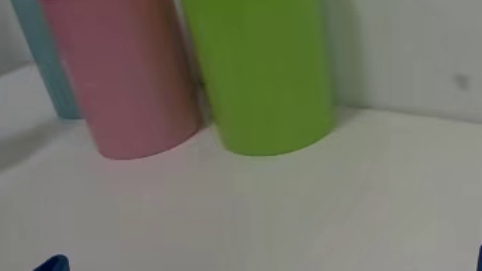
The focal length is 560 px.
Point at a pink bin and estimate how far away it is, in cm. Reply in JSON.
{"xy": [121, 44], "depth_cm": 62.7}
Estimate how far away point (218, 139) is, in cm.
69.9
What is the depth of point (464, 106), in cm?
60.0
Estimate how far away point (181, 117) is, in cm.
70.8
